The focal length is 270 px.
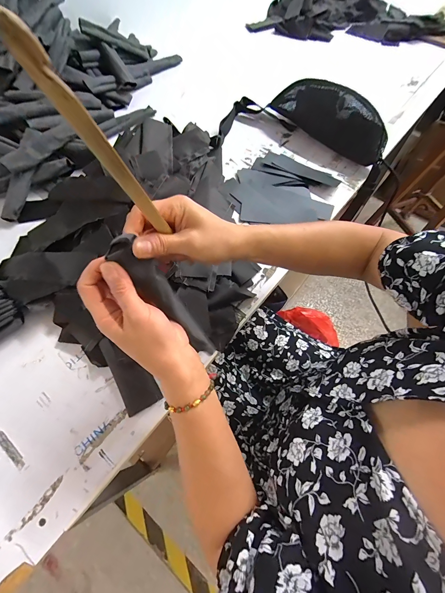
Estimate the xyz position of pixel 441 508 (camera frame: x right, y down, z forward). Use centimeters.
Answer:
(13.5, 13.1, 16.8)

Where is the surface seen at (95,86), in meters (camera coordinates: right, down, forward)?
(-0.309, -0.510, 0.659)

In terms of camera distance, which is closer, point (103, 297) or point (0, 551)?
point (103, 297)

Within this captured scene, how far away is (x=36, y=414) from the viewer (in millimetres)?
382

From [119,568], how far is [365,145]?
4.630 feet

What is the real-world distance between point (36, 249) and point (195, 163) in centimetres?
32.2

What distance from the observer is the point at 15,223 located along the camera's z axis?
0.53 meters

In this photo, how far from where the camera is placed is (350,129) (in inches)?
23.54

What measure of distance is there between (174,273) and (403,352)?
1.023 feet

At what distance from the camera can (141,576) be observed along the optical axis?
0.88 m

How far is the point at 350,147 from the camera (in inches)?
24.66

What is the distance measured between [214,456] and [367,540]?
6.04 inches

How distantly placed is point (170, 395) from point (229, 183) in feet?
1.46

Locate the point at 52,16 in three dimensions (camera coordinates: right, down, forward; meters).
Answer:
(-0.412, -0.680, 0.657)

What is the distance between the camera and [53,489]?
0.34 metres

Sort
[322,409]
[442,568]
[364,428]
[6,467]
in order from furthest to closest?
[6,467]
[322,409]
[364,428]
[442,568]

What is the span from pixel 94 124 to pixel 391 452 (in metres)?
0.31

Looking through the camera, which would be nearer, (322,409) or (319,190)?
(322,409)

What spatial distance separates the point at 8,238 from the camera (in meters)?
0.51

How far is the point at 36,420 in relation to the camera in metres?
0.38

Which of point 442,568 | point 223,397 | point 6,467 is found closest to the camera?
point 442,568

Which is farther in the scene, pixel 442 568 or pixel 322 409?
pixel 322 409

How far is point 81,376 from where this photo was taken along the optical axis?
0.41 metres
